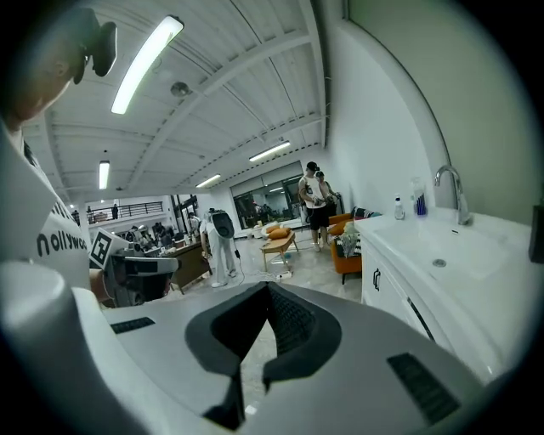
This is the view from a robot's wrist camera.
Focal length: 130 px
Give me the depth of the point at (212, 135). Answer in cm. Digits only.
233.1

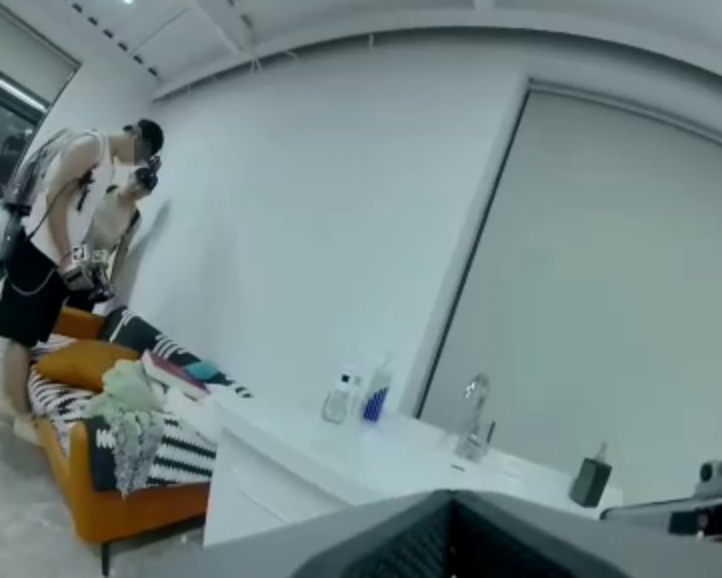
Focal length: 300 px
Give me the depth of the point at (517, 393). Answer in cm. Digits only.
94.5

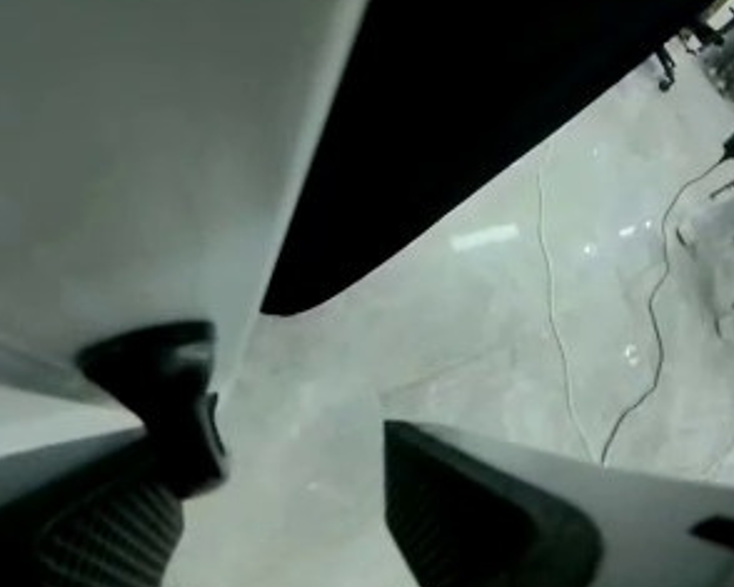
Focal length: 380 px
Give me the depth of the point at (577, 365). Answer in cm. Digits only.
81.3

